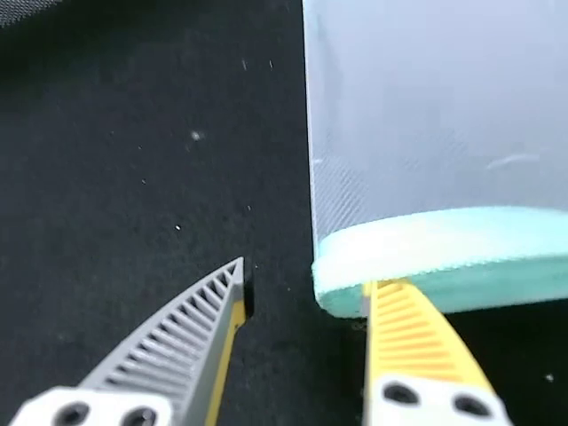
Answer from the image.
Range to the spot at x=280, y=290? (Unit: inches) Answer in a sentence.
The z-distance from the camera to the spot at x=280, y=290 is 6.5 in.

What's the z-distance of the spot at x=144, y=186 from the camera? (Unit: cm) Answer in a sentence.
The distance between the lens and the spot at x=144, y=186 is 21.0 cm.

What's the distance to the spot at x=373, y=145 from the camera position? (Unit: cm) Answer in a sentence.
The spot at x=373, y=145 has a depth from the camera of 16.4 cm.

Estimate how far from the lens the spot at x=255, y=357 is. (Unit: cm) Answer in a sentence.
Relative to the camera, the spot at x=255, y=357 sits at a depth of 15.5 cm.

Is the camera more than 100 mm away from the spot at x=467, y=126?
Yes.

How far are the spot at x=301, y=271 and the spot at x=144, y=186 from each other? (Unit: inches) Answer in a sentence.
In the real scene, the spot at x=301, y=271 and the spot at x=144, y=186 are separated by 3.8 in, point to point.

